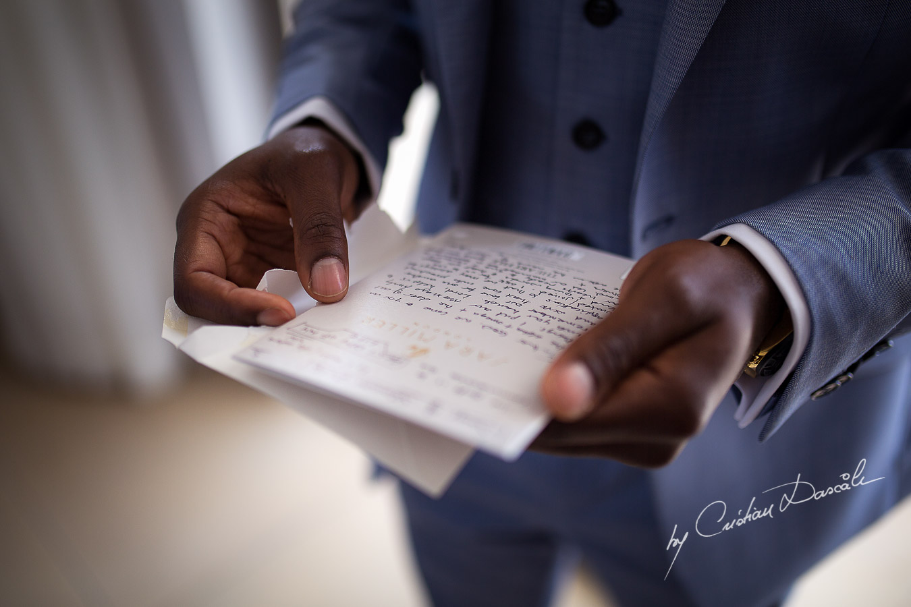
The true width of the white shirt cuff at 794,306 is 6.2 cm.
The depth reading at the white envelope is 28.2 cm.
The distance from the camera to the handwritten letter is 29.8 cm.
